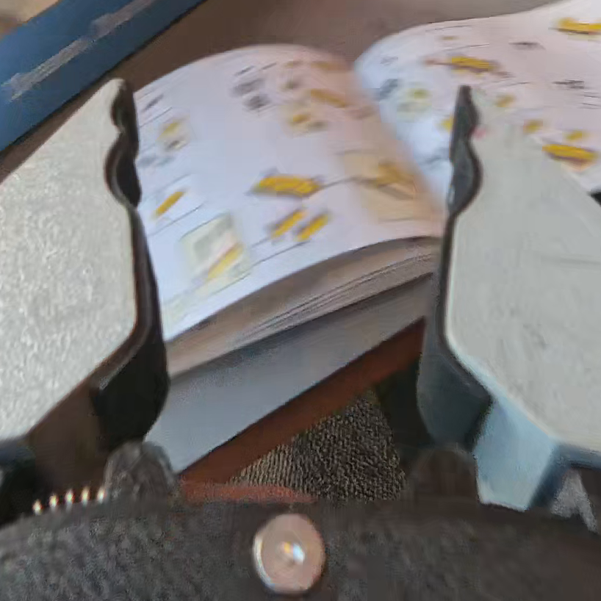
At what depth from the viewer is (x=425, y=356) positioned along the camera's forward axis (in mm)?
83

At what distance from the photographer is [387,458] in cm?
89.5

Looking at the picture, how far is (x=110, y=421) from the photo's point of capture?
0.076m

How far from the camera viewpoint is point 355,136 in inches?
9.75

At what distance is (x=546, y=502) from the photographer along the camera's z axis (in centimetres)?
7.2

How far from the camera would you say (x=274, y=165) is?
0.228 meters

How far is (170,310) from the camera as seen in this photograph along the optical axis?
221mm

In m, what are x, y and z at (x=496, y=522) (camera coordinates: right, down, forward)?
(0.017, 0.018, 0.059)

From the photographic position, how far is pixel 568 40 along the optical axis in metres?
0.299

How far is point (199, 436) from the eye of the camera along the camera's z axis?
22.1 cm

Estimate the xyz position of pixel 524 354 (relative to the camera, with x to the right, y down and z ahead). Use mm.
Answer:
(27, 5, 75)
